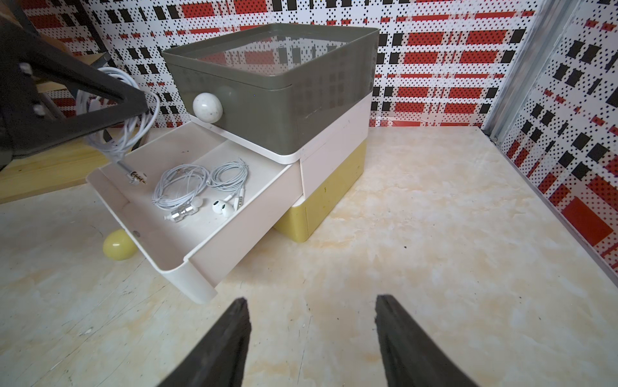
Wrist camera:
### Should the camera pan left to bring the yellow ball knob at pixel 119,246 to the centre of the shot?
Yes

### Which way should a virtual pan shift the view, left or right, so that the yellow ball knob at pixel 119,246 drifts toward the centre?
Left

